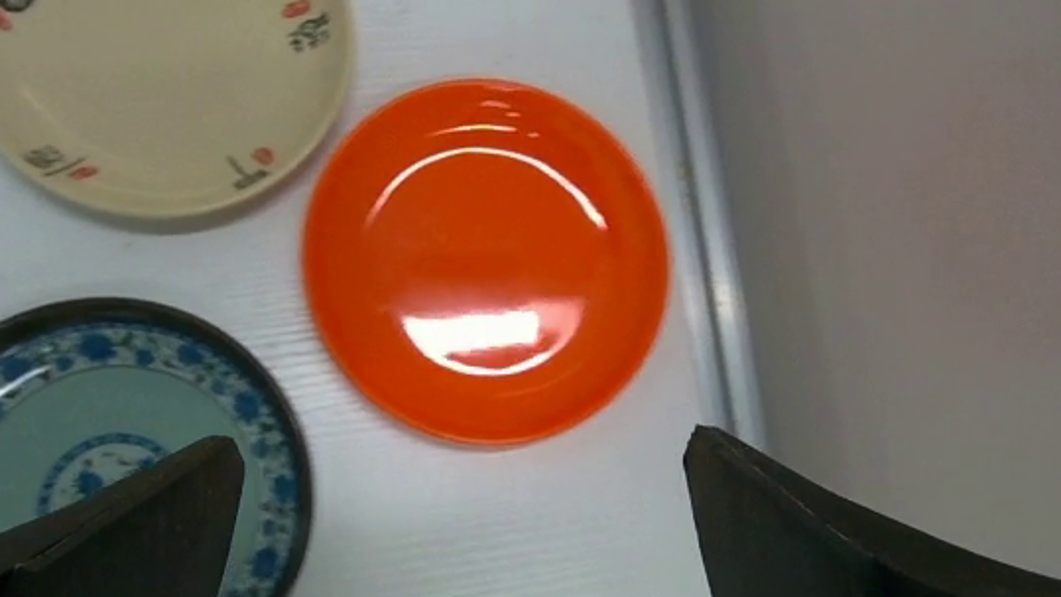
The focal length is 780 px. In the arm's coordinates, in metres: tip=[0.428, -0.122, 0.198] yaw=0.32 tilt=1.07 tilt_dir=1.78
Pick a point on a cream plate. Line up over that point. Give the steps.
Cream plate: pixel (152, 38)
Going straight down, the gripper lands at: (398, 472)
Offset right in the picture ≈ -0.103 m
Offset up in the picture ≈ 0.174 m
Picture right, in the arm's axes = (cos(yaw), sin(yaw)) = (cos(0.32), sin(0.32)) = (0.949, 0.315)
Picture up, in the arm's axes = (-sin(yaw), cos(yaw)) = (-0.315, 0.949)
Move = offset right · picture right + offset up · picture up = -0.103 · (0.949, 0.315) + 0.174 · (-0.315, 0.949) = (-0.153, 0.133) m
New position = tip + move = (0.428, -0.122) + (-0.153, 0.133) = (0.275, 0.011) m
Length of the move = √((-0.153)² + 0.133²) = 0.203 m
Already lined up (within 0.02 m)? 0.203 ≥ 0.02, so no
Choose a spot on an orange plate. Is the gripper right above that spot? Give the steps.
Orange plate: pixel (483, 239)
Going straight down, the gripper lands at: (398, 472)
Offset right in the picture ≈ 0.034 m
Offset up in the picture ≈ 0.097 m
Picture right, in the arm's axes = (cos(yaw), sin(yaw)) = (cos(0.32), sin(0.32)) = (0.949, 0.315)
Picture up, in the arm's axes = (-sin(yaw), cos(yaw)) = (-0.315, 0.949)
Move = offset right · picture right + offset up · picture up = 0.034 · (0.949, 0.315) + 0.097 · (-0.315, 0.949) = (0.002, 0.103) m
New position = tip + move = (0.428, -0.122) + (0.002, 0.103) = (0.430, -0.019) m
Length of the move = √(0.002² + 0.103²) = 0.103 m
Lined up (within 0.02 m)? 0.103 ≥ 0.02, so no
